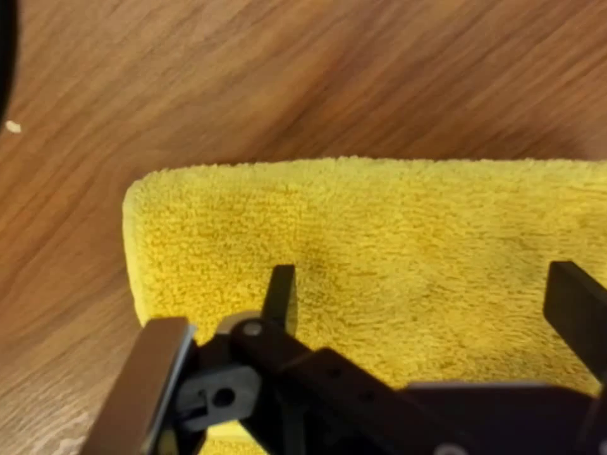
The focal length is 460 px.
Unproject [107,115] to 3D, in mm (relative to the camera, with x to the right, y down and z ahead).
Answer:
(-72, -41, 178)

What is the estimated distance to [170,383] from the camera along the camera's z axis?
9.6cm

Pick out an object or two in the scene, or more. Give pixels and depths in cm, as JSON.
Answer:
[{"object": "folded yellow towel", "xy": [413, 233], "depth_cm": 15.9}]

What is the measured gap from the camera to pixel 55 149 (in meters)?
0.18

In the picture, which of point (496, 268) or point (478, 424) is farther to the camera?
point (496, 268)

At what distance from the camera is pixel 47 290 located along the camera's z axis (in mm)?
207

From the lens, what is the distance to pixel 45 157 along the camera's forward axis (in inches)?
7.34

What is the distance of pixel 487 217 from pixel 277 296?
76 mm

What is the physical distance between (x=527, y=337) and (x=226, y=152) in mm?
131

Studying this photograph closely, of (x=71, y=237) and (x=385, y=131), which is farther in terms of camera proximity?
(x=71, y=237)

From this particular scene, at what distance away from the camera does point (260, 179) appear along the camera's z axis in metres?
0.16

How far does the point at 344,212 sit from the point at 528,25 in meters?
0.09

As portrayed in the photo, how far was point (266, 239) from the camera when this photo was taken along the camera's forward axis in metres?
0.17

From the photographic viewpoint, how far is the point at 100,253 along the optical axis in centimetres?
19.8

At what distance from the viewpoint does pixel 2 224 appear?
0.20 meters

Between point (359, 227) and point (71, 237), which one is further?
point (71, 237)

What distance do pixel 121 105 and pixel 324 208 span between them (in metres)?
0.08

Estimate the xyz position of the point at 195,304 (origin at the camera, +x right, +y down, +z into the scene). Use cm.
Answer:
(-4.0, 2.9, 17.7)
